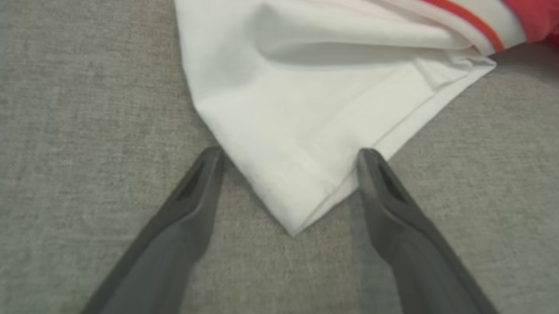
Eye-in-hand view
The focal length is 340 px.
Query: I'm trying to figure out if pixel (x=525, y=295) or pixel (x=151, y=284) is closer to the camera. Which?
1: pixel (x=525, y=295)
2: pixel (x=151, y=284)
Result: 2
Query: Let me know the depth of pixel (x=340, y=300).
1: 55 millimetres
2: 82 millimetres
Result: 2
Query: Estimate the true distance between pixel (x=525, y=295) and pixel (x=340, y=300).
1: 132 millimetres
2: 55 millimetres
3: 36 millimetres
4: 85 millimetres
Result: 2
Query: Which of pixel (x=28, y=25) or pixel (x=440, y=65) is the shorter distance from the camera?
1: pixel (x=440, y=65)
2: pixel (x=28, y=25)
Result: 2
